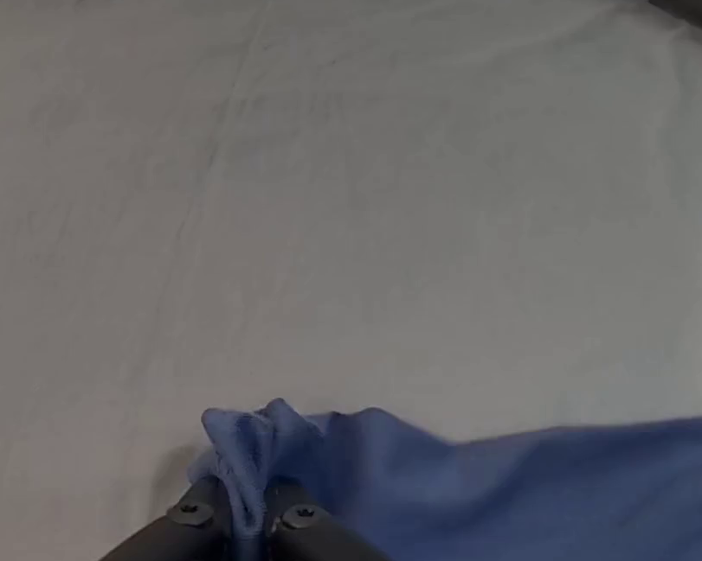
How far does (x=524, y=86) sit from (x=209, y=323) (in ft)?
0.954

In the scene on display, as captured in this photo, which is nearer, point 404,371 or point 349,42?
point 404,371

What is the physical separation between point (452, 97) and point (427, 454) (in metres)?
0.238

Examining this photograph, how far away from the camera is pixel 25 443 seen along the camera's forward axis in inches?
4.42

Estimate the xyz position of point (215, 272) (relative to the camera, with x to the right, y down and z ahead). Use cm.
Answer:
(-4.7, -0.3, 16.9)

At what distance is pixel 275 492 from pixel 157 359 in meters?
0.062

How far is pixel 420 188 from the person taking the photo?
0.219m

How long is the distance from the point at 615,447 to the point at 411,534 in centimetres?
7.2

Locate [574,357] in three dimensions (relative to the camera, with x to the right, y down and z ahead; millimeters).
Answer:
(78, 26, 162)

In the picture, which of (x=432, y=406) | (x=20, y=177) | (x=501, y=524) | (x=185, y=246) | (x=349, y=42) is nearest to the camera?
(x=501, y=524)

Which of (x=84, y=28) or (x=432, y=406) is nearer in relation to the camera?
(x=432, y=406)

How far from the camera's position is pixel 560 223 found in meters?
0.215

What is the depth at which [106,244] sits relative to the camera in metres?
0.171

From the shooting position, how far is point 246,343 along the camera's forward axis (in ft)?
0.489

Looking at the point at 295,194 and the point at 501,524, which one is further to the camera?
the point at 295,194

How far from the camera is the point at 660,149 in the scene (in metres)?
0.292

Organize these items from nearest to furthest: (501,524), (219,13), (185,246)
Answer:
1. (501,524)
2. (185,246)
3. (219,13)

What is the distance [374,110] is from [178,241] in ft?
0.482

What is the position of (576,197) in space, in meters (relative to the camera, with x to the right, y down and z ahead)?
(0.114, -0.040, 0.232)

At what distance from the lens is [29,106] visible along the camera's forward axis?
0.816 ft

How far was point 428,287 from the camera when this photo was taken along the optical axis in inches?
6.94

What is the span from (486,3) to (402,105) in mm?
357

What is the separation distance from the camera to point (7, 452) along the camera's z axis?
0.358 feet
